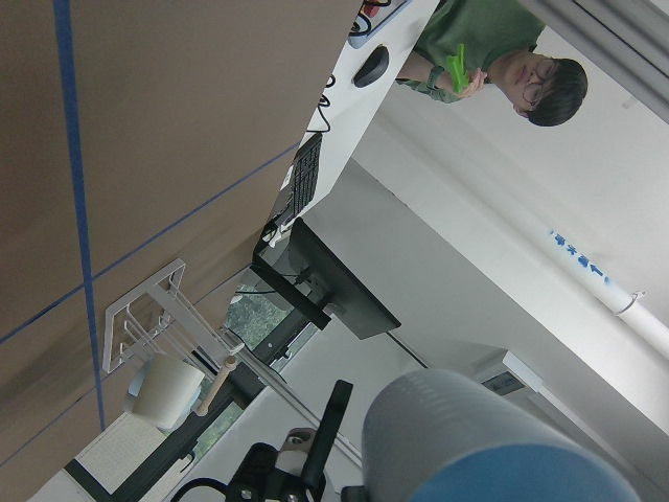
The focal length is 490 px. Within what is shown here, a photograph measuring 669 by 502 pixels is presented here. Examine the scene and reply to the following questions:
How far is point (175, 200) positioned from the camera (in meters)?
0.579

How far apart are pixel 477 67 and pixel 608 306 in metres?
1.604

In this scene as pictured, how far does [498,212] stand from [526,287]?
1.376 feet

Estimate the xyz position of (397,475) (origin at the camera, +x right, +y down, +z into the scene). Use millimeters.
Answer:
(24, 85, 187)

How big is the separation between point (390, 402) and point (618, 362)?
8.567 feet

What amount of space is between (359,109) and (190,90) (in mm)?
959

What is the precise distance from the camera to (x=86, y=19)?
29.7cm

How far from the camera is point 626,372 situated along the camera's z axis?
2.375 m

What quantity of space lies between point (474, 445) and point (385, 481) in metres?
0.043

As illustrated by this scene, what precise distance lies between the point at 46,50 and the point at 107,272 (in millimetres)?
330

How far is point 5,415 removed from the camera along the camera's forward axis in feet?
2.069

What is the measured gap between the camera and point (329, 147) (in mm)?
1385

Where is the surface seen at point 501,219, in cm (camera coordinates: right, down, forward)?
(88.0, -18.4, 257.4)

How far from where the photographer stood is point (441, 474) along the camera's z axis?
7.57 inches

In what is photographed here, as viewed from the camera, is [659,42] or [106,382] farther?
[106,382]

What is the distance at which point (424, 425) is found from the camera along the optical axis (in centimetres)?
19.0

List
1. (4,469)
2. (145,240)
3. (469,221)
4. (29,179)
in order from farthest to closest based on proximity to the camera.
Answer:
1. (469,221)
2. (4,469)
3. (145,240)
4. (29,179)

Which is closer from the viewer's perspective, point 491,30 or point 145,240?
point 145,240

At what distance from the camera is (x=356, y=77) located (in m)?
1.115

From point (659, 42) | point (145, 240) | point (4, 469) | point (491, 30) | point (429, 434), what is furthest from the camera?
point (491, 30)

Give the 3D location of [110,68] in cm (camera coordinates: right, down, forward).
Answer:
(-15.9, -13.1, 34.3)

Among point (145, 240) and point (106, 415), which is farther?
point (106, 415)

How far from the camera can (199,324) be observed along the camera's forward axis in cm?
68.2
